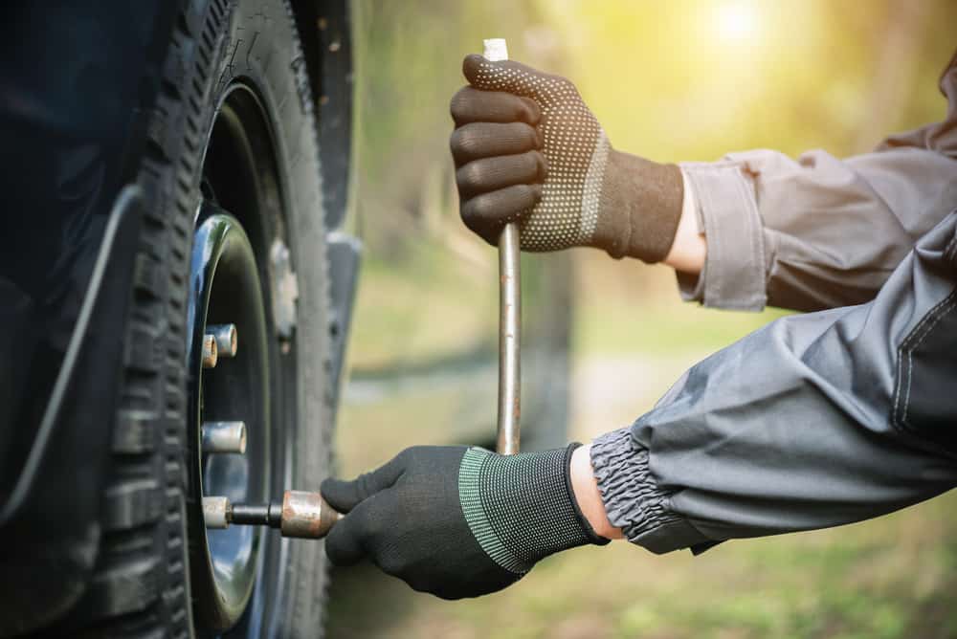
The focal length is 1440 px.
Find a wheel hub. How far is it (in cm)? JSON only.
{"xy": [227, 411], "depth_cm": 101.4}
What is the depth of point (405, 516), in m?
0.97
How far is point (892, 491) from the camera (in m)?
0.93
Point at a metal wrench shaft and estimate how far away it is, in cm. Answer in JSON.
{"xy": [509, 314], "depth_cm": 104.5}
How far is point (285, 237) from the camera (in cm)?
110.4
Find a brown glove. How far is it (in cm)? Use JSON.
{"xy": [554, 168], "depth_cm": 115.6}
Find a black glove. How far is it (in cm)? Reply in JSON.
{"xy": [458, 516], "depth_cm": 96.6}
